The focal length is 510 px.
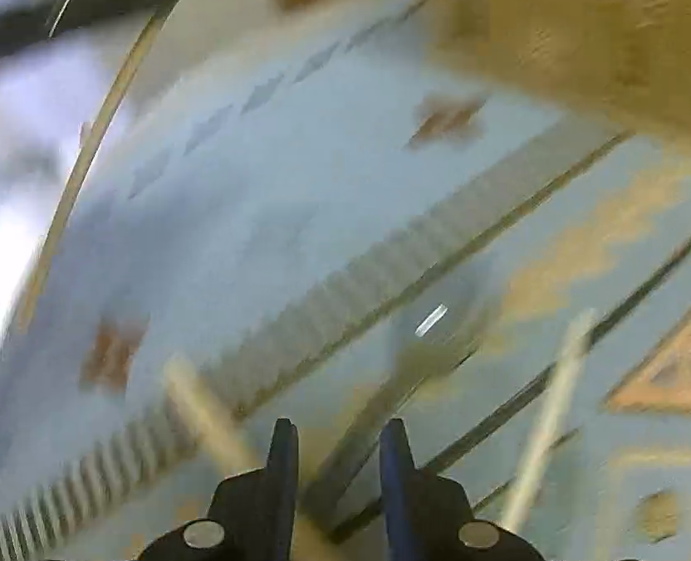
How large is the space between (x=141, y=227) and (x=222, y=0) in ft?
1.534

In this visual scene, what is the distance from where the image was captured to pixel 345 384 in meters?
0.199

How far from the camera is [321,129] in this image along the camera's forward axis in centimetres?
27.9

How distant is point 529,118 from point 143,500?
26.3 cm

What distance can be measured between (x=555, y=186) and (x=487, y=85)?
77mm

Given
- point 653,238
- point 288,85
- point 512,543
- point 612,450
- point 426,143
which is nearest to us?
point 512,543

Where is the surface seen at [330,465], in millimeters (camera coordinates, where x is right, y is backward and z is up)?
(-5, -183, -70)

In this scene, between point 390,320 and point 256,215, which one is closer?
point 390,320

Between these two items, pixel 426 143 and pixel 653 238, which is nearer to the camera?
pixel 653 238

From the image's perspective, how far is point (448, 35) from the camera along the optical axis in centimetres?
24.9

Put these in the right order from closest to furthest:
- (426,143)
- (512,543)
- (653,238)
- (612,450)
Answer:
1. (512,543)
2. (612,450)
3. (653,238)
4. (426,143)

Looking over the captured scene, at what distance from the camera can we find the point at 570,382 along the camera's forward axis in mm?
175

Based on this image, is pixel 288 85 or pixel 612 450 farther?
pixel 288 85

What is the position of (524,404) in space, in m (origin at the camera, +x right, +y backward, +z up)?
(0.066, -0.176, -0.045)

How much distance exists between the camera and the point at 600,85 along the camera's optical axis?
21.2 centimetres

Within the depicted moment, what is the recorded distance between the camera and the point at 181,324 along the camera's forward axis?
23.5 cm

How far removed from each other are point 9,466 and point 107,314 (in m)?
0.104

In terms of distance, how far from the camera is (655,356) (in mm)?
170

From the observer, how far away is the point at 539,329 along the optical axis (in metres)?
0.190

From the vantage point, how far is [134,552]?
181 millimetres

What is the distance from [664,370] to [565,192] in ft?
0.307

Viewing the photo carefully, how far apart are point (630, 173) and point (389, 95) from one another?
0.461 feet

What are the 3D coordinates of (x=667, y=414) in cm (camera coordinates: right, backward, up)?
(12.1, -15.8, -4.8)
